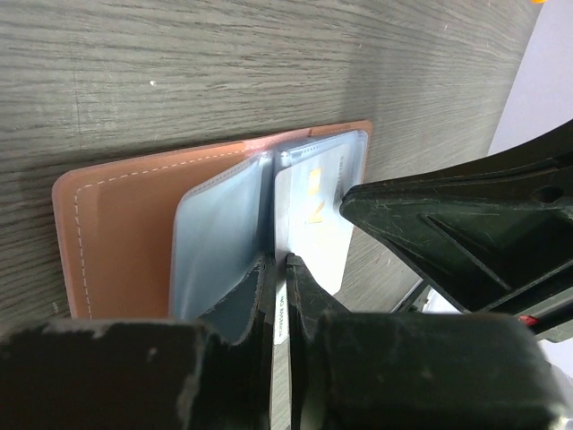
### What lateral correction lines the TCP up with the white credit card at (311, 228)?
1.4 cm to the right.

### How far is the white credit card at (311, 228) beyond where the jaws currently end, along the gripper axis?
1.7 cm.

